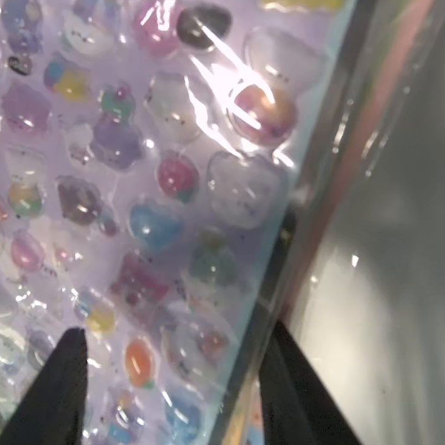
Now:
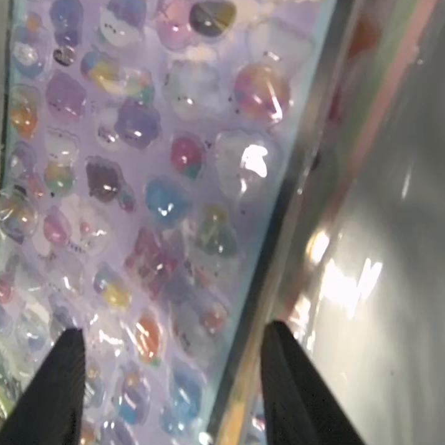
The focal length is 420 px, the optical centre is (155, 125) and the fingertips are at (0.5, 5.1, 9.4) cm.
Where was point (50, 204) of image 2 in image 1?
[16, 227]
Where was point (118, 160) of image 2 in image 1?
[95, 181]
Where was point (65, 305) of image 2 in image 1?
[42, 330]
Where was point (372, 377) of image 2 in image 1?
[362, 394]
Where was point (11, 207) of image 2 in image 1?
out of view
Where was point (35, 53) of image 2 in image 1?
out of view
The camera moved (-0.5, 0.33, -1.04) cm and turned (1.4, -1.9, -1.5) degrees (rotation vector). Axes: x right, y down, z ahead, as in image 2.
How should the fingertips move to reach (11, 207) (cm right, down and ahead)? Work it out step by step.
Match in image 1: out of view, so can't triangulate
Estimated depth ≈ 15.0 cm
Right of the camera ≈ -5.2 cm
Down from the camera ≈ 2.7 cm
Offset = (right, down, depth) - fingertips = (-5.2, 2.7, 15.0) - (0.5, 5.1, 9.4) = (-5.7, -2.4, 5.6) cm
Between the fingers? no
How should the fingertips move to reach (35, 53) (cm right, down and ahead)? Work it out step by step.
Match in image 1: out of view, so can't triangulate
Estimated depth ≈ 13.2 cm
Right of the camera ≈ -3.8 cm
Down from the camera ≈ -2.1 cm
Offset = (right, down, depth) - fingertips = (-3.8, -2.1, 13.2) - (0.5, 5.1, 9.4) = (-4.3, -7.2, 3.8) cm
Between the fingers? no
